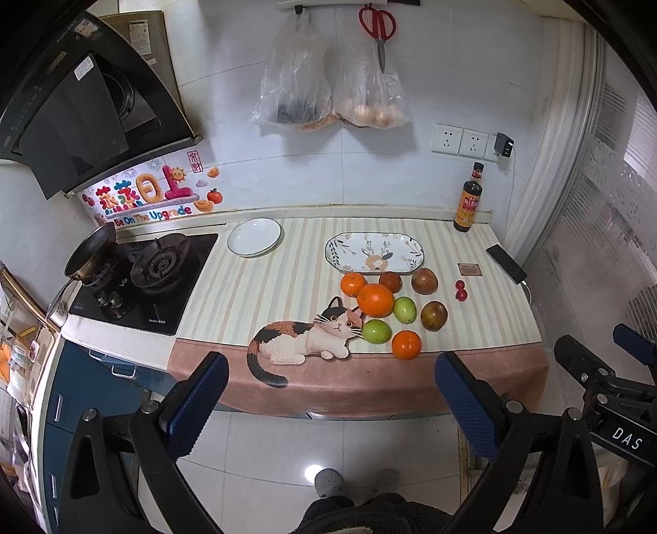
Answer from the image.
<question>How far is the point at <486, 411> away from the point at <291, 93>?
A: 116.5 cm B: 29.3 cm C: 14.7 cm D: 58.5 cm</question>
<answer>D</answer>
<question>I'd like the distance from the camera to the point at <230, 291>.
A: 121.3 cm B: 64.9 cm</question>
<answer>B</answer>
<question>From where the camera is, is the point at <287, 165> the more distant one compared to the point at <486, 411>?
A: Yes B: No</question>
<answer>A</answer>
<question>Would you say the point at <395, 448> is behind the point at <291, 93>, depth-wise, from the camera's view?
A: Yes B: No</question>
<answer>A</answer>
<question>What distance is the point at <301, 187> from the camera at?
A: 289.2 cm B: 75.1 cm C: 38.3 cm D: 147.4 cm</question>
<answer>B</answer>
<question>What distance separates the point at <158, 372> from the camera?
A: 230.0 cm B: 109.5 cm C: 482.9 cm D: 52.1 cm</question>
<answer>D</answer>
